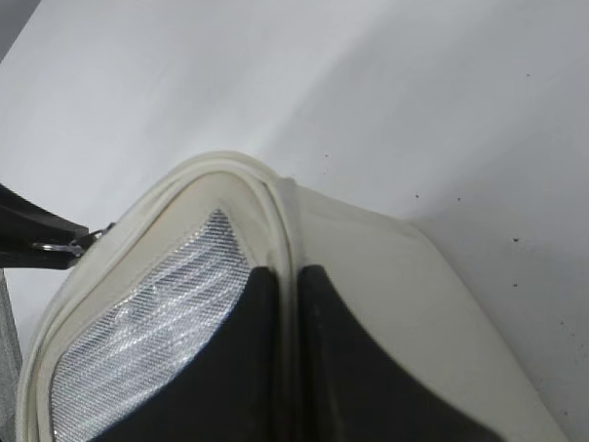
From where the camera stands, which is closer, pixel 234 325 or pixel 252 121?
pixel 234 325

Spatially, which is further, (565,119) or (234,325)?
(565,119)

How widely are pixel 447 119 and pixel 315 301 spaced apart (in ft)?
0.558

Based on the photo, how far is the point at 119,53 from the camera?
430 mm

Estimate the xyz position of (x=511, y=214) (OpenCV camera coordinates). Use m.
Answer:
(0.098, -0.003, 0.217)

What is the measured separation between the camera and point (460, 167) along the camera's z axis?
23.2cm

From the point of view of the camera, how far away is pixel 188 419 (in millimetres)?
63

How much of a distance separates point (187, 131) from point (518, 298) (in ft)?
0.845

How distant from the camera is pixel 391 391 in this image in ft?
0.227

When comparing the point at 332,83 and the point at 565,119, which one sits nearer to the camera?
the point at 565,119

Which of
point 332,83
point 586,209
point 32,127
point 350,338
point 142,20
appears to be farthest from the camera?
point 32,127

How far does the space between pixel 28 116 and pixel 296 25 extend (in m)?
0.396

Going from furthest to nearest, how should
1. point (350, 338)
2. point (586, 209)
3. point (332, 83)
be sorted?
point (332, 83) → point (586, 209) → point (350, 338)

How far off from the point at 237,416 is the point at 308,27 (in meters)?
0.271

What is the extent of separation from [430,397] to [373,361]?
1.2cm

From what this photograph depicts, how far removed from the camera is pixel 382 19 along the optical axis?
0.852ft

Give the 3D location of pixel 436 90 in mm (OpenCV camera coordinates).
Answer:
(71, -66, 240)

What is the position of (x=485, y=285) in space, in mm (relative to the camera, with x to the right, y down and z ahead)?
(88, 30, 225)

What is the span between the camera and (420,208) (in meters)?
0.245

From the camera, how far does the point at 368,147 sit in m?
0.264

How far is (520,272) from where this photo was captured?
21.5 centimetres

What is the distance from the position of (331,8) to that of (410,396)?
26.2cm

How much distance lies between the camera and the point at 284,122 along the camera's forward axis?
0.997 ft
